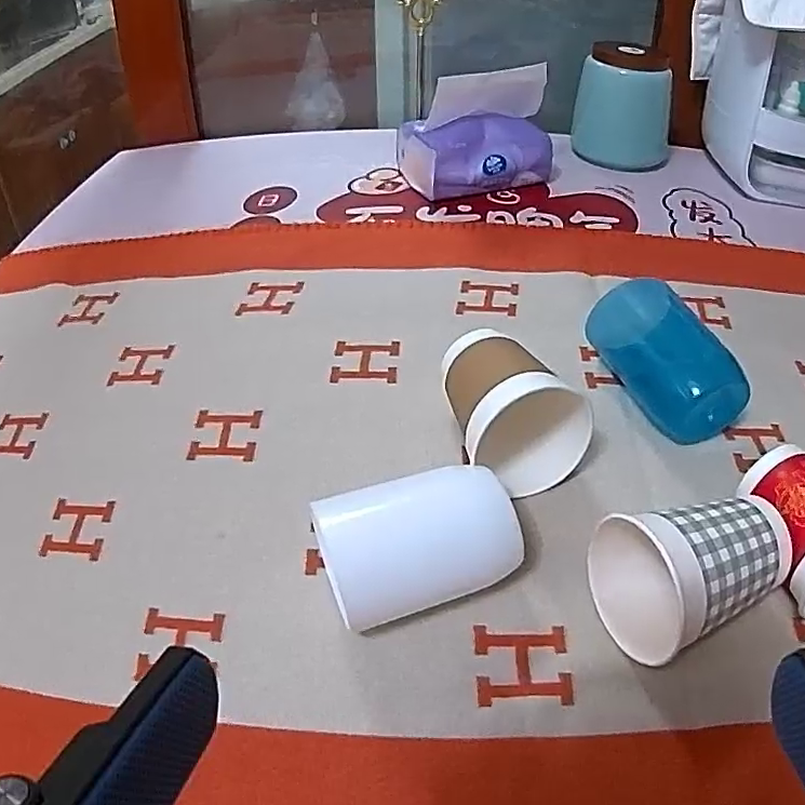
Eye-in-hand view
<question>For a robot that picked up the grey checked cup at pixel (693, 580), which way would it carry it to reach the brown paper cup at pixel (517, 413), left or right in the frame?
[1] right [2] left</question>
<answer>2</answer>
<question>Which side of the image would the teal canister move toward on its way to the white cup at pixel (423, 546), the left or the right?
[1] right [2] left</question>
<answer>2</answer>
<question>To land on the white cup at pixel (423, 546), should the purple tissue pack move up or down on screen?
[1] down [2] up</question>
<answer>1</answer>
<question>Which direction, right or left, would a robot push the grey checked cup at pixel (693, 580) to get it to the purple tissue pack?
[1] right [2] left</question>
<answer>2</answer>
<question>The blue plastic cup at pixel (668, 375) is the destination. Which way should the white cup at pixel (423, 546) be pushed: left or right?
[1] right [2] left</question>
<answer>1</answer>
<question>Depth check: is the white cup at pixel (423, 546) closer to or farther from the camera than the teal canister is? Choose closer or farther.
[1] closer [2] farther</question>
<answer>1</answer>
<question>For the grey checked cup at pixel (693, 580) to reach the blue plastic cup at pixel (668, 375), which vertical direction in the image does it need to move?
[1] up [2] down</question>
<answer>1</answer>
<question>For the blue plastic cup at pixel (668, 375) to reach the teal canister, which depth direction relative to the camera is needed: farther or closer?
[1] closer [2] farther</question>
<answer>2</answer>
